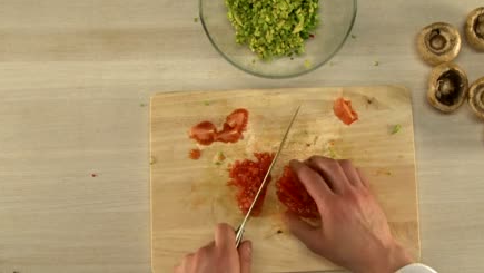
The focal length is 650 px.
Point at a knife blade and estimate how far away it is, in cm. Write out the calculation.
Position in the image: (264, 182)
Edges: (235, 246), (299, 105)
Size in pixels = sqrt((299 - 235)^2 + (246 - 105)^2) = 155 px
Actual size ≈ 18.5 cm
Distance = focal length * actual size / size in pixels = 650 * 18.5 / 155 = 77.6 cm
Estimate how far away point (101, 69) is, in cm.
82.2
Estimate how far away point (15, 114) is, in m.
0.817
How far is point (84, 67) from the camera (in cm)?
82.1
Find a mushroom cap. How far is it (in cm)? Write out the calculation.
Position in the image: (447, 87)
Edges: (444, 111), (450, 62)
Size in pixels = sqrt((450 - 444)^2 + (111 - 62)^2) = 49 px
Actual size ≈ 6.2 cm
Distance = focal length * actual size / size in pixels = 650 * 6.2 / 49 = 82.2 cm
